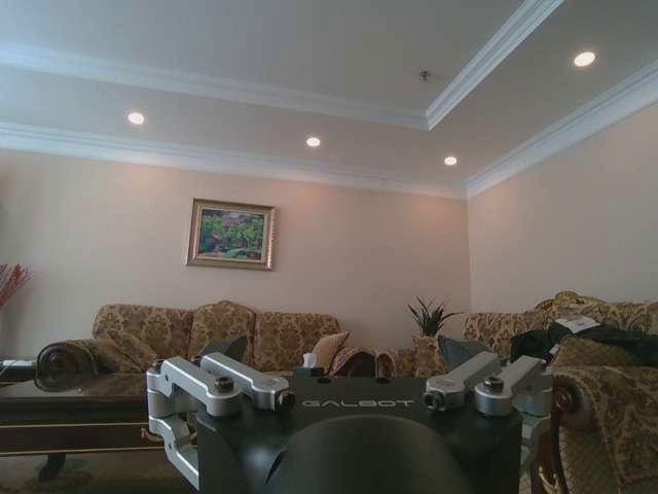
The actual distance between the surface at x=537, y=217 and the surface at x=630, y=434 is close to 2.52 m.
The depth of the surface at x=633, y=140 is 2.68 m.
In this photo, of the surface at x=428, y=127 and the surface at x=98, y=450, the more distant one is the surface at x=428, y=127.
